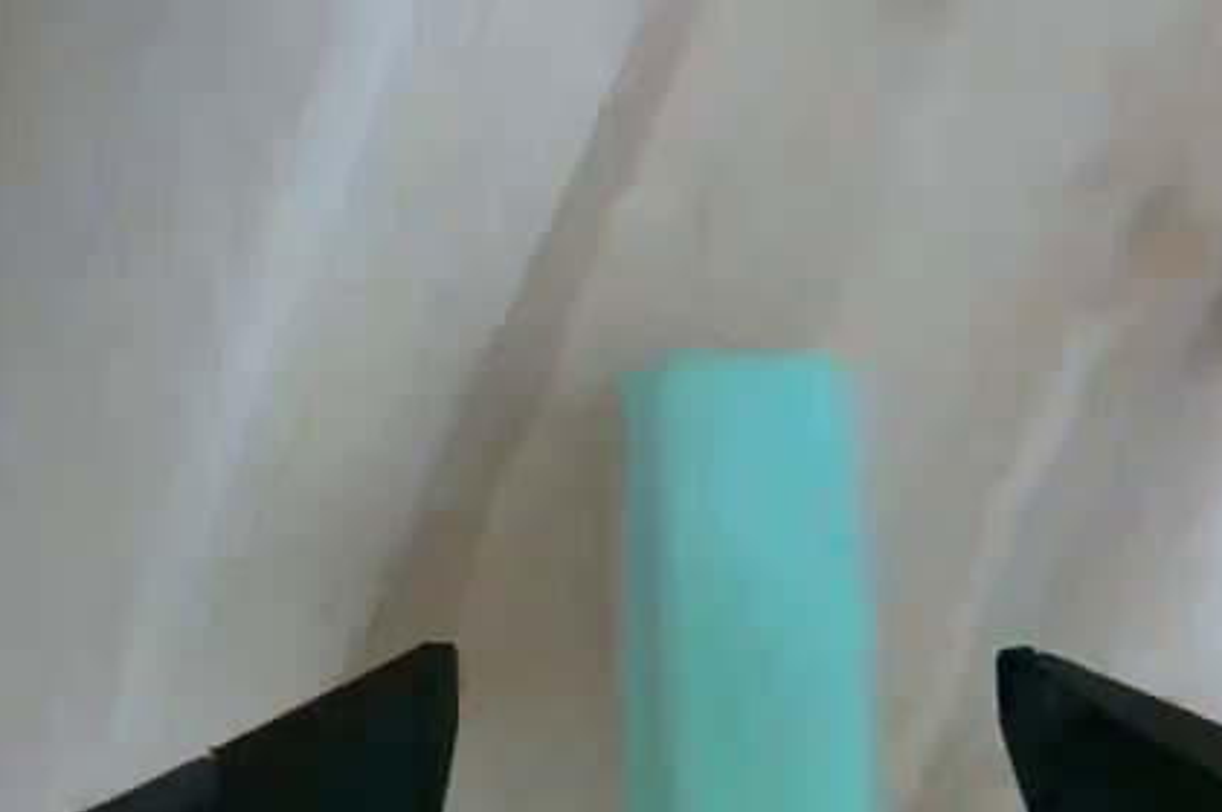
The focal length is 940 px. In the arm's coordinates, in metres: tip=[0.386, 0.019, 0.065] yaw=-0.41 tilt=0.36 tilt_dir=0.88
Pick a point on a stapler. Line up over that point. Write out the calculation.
Stapler: pixel (747, 682)
Going straight down, the gripper lands at: (678, 638)
Error right in the picture ~ 0.012 m
Error up in the picture ~ -0.008 m
Picture right, in the arm's axes = (cos(yaw), sin(yaw)) = (cos(-0.41), sin(-0.41)) = (0.917, -0.399)
Picture up, in the arm's axes = (-sin(yaw), cos(yaw)) = (0.399, 0.917)
Move = error right * picture right + error up * picture up = 0.012 * (0.917, -0.399) + (-0.008) * (0.399, 0.917) = (0.008, -0.012) m
Target = tip + move = (0.386, 0.019) + (0.008, -0.012) = (0.394, 0.007) m
Length of the move = sqrt(0.008**2 + (-0.012)**2) = 0.014 m
Already lined up (within 0.02 m)? 0.014 < 0.02, so yes
